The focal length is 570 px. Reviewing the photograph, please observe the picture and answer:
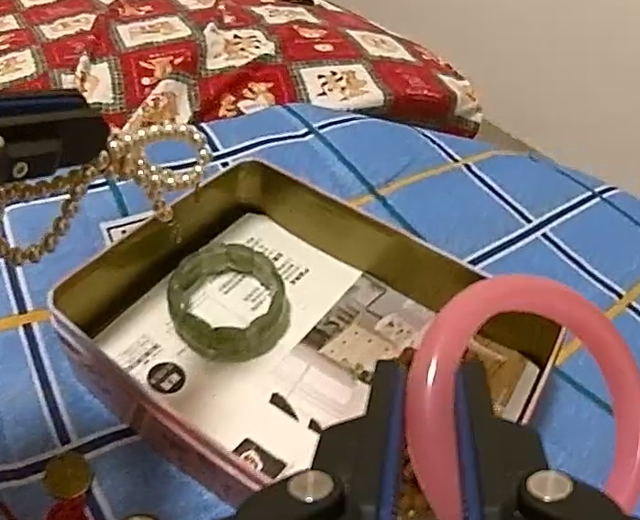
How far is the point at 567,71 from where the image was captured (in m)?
1.267

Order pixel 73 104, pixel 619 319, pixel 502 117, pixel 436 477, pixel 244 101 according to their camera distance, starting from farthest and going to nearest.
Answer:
pixel 502 117 > pixel 244 101 > pixel 619 319 > pixel 73 104 > pixel 436 477

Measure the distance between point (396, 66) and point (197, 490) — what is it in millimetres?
495

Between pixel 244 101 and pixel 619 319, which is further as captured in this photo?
pixel 244 101

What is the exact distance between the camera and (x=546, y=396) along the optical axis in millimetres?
266

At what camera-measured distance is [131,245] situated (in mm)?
266

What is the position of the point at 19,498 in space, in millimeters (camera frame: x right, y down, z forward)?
(-133, 101, 201)

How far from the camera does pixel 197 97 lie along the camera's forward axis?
0.462 meters

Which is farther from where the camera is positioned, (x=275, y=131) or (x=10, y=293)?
(x=275, y=131)

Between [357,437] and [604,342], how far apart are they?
8.1cm

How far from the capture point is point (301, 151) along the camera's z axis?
392mm

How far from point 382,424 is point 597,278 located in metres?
0.288

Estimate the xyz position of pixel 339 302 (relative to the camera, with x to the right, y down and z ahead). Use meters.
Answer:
(0.010, 0.023, 0.304)

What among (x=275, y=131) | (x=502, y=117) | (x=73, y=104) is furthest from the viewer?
(x=502, y=117)

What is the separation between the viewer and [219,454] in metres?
0.190

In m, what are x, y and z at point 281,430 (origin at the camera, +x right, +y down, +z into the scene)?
(-0.019, 0.076, 0.245)

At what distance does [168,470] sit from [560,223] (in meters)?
0.295

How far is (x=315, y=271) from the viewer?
1.046 ft

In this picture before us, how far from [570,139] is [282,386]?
4.341 ft

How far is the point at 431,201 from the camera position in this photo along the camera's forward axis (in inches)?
14.48

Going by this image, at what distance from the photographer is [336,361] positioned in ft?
0.905

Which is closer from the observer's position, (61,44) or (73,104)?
(73,104)

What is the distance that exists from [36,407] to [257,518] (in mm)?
209
